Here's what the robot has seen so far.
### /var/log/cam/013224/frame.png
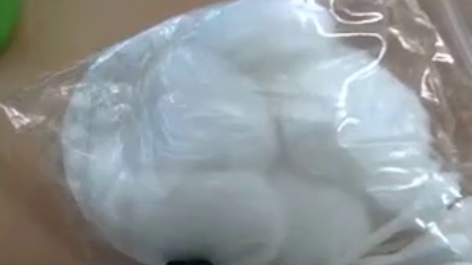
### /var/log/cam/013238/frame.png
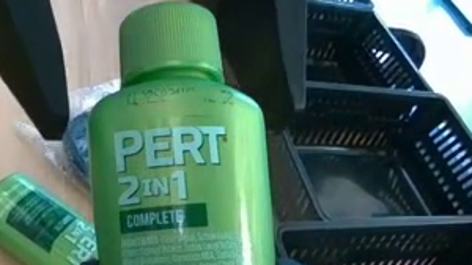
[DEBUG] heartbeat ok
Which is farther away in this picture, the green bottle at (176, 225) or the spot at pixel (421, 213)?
The spot at pixel (421, 213).

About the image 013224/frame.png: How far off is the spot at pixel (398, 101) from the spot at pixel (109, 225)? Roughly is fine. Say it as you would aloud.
Sixty-six millimetres.

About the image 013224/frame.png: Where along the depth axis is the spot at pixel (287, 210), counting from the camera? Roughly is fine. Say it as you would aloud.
One hundred five millimetres.

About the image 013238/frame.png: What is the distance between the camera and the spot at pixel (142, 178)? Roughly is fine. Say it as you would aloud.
Ninety-four millimetres.

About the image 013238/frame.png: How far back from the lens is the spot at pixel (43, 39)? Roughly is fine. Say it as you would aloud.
One hundred five millimetres.

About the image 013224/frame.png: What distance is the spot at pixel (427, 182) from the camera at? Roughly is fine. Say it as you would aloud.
One hundred ten millimetres.

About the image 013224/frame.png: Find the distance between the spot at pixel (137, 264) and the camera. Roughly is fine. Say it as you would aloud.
One hundred eighteen millimetres.

